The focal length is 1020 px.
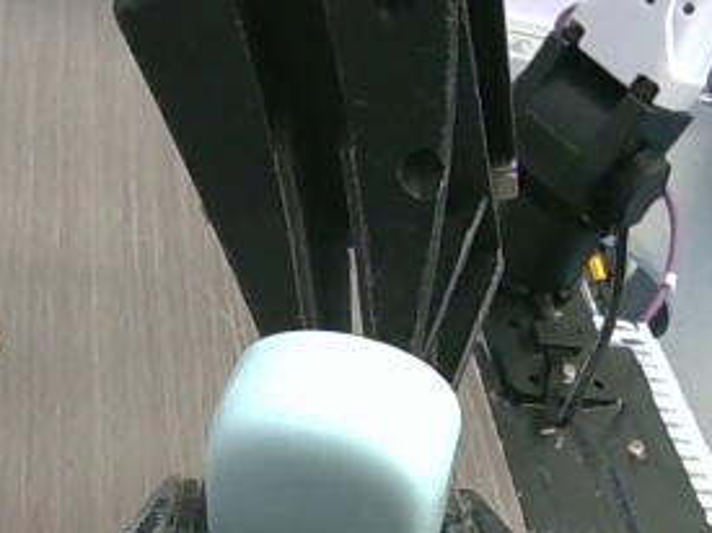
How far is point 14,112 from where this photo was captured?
0.583 m

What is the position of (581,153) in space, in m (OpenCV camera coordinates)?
(0.110, -0.054, 0.504)

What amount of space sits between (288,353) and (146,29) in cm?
8.5

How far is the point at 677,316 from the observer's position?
636 mm

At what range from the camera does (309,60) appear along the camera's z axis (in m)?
0.198

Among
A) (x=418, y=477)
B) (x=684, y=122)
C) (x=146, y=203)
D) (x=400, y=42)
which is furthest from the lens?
(x=146, y=203)

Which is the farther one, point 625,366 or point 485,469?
point 625,366

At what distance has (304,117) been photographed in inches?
8.12

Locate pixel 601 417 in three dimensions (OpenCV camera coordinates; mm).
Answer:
(133, 82, 544)

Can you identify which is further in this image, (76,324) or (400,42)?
(76,324)

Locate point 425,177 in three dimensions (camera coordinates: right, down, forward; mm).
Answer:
(13, -16, 194)

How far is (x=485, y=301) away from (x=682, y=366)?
394 mm

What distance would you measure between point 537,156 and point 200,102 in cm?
35.3

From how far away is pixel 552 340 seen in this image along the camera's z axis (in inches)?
22.13

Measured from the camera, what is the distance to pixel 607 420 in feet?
1.781

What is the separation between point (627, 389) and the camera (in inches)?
22.36

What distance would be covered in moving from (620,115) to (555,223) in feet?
0.241

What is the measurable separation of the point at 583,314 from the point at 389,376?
0.491m

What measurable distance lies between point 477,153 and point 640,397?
382mm

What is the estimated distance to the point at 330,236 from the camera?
216 millimetres

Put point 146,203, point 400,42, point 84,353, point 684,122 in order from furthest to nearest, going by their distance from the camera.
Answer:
point 146,203
point 684,122
point 84,353
point 400,42

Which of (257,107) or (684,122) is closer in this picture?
(257,107)

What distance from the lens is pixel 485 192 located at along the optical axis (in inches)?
9.16
